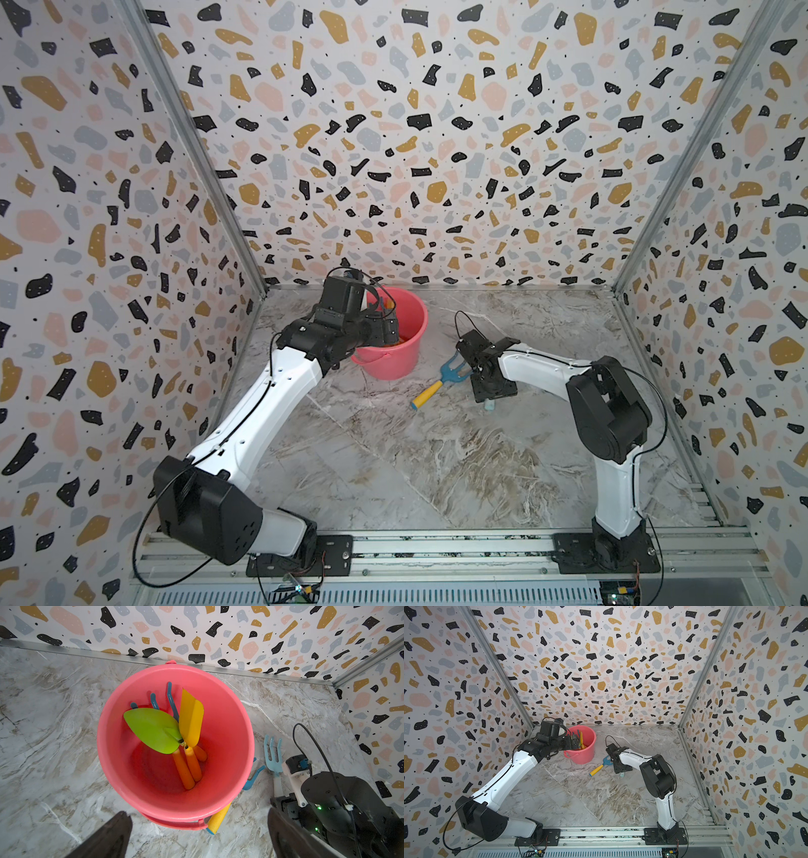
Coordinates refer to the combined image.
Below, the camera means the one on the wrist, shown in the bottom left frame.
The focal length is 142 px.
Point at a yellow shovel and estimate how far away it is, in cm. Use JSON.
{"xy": [191, 719], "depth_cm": 22.1}
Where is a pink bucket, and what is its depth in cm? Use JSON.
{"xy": [245, 727], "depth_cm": 22.2}
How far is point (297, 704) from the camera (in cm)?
51.9
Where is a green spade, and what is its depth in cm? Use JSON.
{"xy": [153, 730], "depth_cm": 22.5}
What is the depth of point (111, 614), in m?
0.332
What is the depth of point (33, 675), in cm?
33.3
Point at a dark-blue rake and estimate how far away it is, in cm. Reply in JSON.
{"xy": [172, 699], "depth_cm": 25.6}
